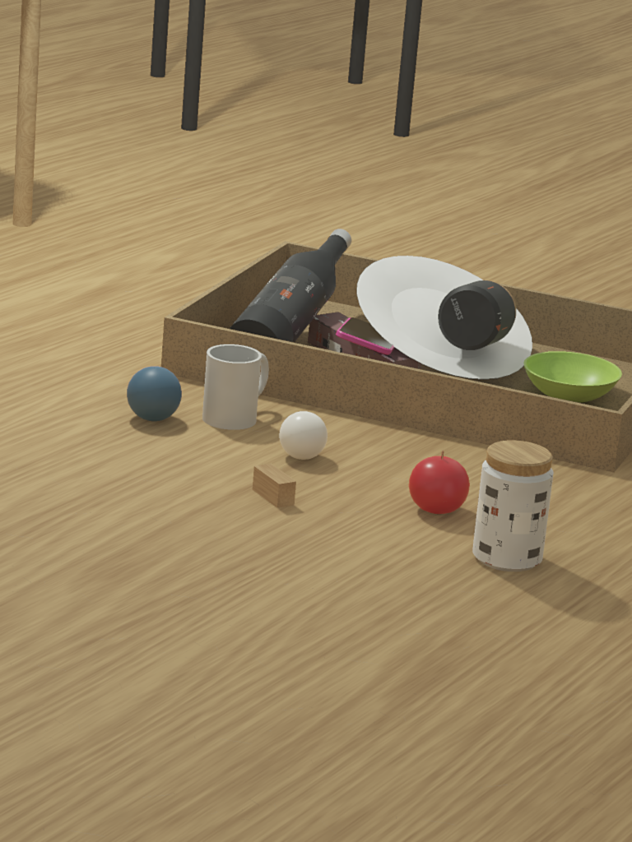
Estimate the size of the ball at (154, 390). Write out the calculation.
Physical size ≈ 6.5 cm
Endpoints: (154, 366), (154, 420)
Apparent size = 420 - 366 = 54 px
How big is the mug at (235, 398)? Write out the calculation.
Physical size ≈ 10.8 cm
Endpoints: (233, 429), (239, 345)
Apparent size = √((239 - 233)² + (429 - 345)²) = 84 px
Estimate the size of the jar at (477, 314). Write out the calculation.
Physical size ≈ 8.3 cm
Endpoints: (467, 284), (487, 345)
Apparent size = √((487 - 467)² + (345 - 284)²) = 64 px
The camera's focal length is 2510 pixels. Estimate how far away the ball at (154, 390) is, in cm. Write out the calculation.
Depth = focal length × physical size / apparent size = 2510 × 6.5 / 54 = 302.1 cm
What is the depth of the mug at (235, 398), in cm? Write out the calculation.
Depth = focal length × physical size / apparent size = 2510 × 10.8 / 84 = 322.7 cm
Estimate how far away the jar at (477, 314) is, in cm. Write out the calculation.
Depth = focal length × physical size / apparent size = 2510 × 8.3 / 64 = 325.5 cm
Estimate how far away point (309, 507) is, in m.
2.824
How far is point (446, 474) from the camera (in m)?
2.805
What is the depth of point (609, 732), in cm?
237.7
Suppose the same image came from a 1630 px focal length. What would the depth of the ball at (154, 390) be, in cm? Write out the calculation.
Depth = focal length × physical size / apparent size = 1630 × 6.5 / 54 = 196.2 cm
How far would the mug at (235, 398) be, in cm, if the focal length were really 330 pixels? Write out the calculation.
Depth = focal length × physical size / apparent size = 330 × 10.8 / 84 = 42.4 cm
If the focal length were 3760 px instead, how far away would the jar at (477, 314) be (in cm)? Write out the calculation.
Depth = focal length × physical size / apparent size = 3760 × 8.3 / 64 = 487.6 cm
